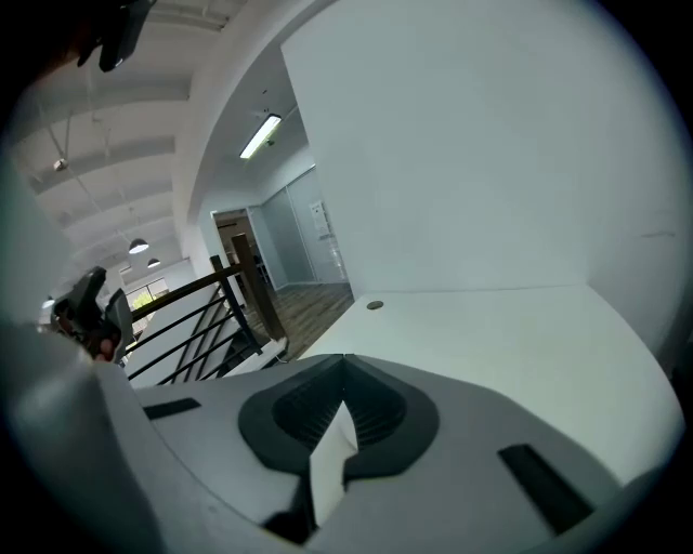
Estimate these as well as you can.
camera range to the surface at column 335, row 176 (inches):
21.3
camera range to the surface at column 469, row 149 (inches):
11.6
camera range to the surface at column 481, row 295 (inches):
15.6
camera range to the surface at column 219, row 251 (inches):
120.2
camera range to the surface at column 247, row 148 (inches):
82.0
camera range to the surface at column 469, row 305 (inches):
15.0
